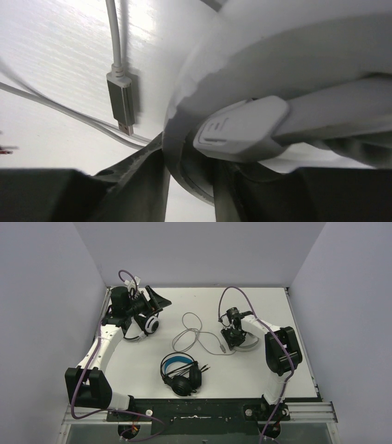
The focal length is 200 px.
- depth order point (232, 120) vs the USB plug at (121, 104) - farther: the USB plug at (121, 104)
- distance camera to point (302, 70): 0.068 m
- point (79, 89) depth (from camera): 0.138 m
- camera depth of point (280, 85): 0.074 m
- point (235, 195) camera distance: 0.066 m
